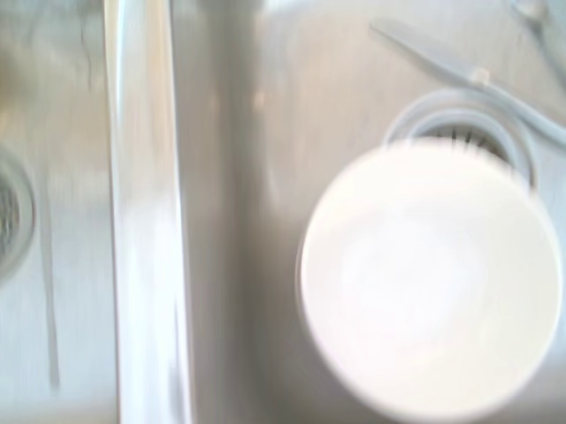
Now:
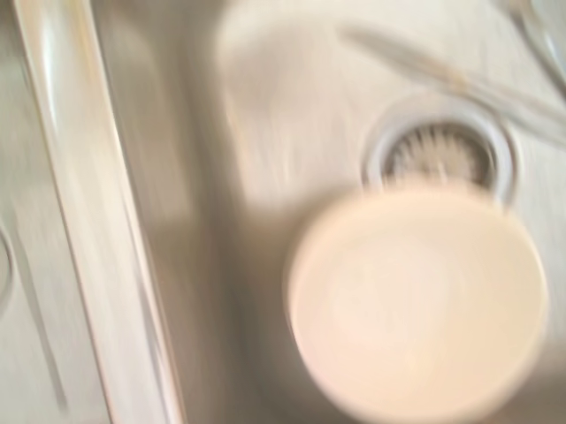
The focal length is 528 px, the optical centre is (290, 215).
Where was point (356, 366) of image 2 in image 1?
[363, 321]
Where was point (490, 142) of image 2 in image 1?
[510, 150]
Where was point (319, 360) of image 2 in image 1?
[326, 307]
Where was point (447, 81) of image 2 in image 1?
[470, 89]
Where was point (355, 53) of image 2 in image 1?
[383, 56]
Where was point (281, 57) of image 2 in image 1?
[315, 54]
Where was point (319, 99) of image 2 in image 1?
[347, 94]
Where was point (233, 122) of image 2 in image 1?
[264, 106]
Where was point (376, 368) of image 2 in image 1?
[383, 327]
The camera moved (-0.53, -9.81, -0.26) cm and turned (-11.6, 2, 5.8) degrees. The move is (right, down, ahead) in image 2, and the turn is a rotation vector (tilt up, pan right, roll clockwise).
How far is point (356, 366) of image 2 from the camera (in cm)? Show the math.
Match in image 1: (363, 321)
Lens distortion: small
Corrected for the turn = (363, 321) rotated by (11.6, -2, -5.8) degrees = (348, 206)
Shift in y = 206 - 366 = -160 px
Pixels from centre = 206 - 215 = -9 px
Depth = (focal length * move down - pixels from centre * move ahead) / shift = (528 * (-9.81) - (-9) * (-0.26)) / (-160) = (-5179.68 - 2.34) / (-160) = -5182.02 / (-160) = 32.4 cm
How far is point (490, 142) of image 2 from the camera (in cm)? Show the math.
Match in image 1: (510, 150)
Lens distortion: small
Corrected for the turn = (510, 150) rotated by (11.6, -2, -5.8) degrees = (486, 17)
Shift in y = 17 - 142 = -125 px
Pixels from centre = 17 - 215 = -198 px
Depth = (focal length * move down - pixels from centre * move ahead) / shift = (528 * (-9.81) - (-198) * (-0.26)) / (-125) = (-5179.68 - 51.48) / (-125) = -5231.16 / (-125) = 41.8 cm
